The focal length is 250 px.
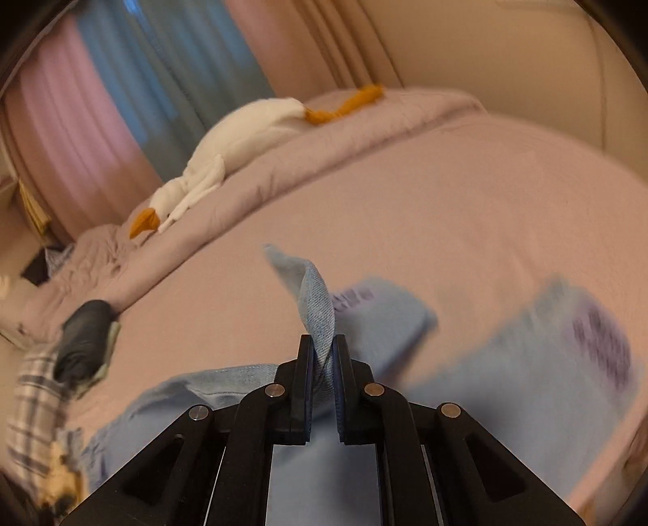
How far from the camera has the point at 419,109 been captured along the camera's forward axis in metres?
0.514

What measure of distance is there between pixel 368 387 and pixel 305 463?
15.0cm

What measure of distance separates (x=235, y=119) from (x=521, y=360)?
835mm

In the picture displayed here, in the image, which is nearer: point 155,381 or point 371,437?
point 371,437

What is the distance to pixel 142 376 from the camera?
1.089ft

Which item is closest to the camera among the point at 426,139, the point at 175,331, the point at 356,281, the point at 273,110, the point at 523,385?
the point at 523,385

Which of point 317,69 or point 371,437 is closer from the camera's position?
point 371,437

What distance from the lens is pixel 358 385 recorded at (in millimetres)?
82

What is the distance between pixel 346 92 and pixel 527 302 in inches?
44.42

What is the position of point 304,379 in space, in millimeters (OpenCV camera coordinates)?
(-7, 37, 85)

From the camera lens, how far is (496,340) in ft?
0.562

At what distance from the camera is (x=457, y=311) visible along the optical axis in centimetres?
20.8

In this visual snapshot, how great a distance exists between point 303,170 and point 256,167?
130 millimetres

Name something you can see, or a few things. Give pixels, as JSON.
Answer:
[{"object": "pants", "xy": [316, 299]}, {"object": "purple label", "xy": [600, 348]}]

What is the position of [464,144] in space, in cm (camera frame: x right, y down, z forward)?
(29.1, -27.4, 40.2)

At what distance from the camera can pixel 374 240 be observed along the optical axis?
32.1 cm

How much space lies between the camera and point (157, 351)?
364 mm

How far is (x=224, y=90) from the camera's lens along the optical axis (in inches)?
36.80
